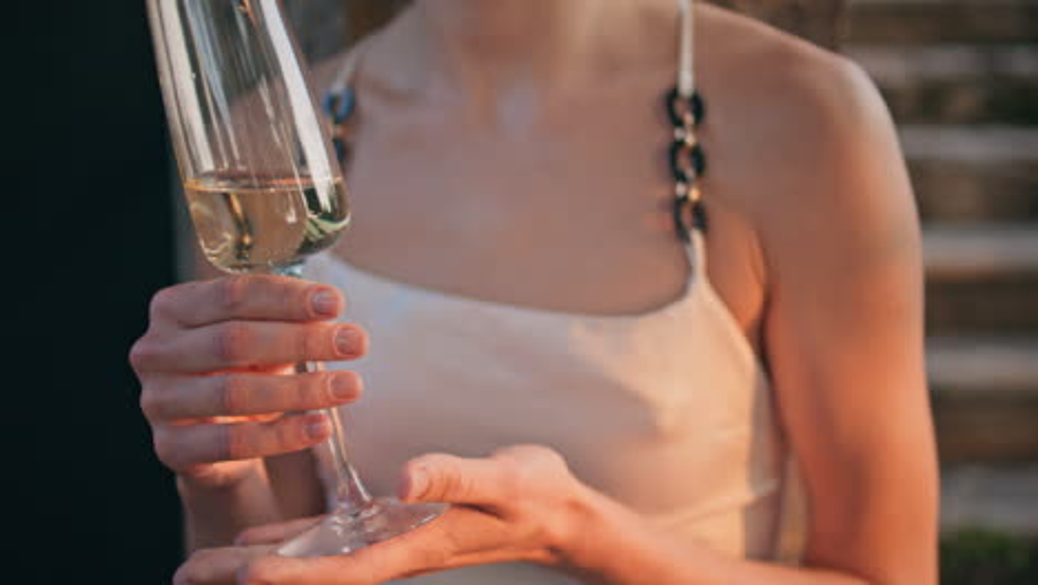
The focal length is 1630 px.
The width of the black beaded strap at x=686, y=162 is 0.6 inches.
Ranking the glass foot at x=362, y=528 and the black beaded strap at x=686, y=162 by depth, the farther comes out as the black beaded strap.
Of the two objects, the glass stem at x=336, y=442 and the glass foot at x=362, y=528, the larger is the glass stem.
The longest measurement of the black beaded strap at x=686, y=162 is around 2.9 inches.
